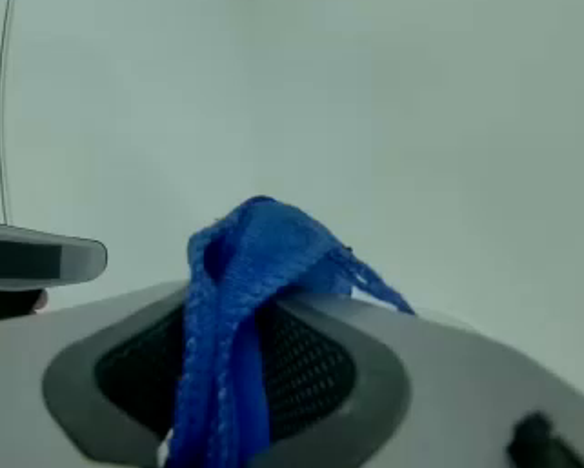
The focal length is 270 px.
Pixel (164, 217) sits 69.6 centimetres from the camera.
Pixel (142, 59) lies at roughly 54.5 centimetres from the camera.
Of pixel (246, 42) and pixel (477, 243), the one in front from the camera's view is pixel (477, 243).
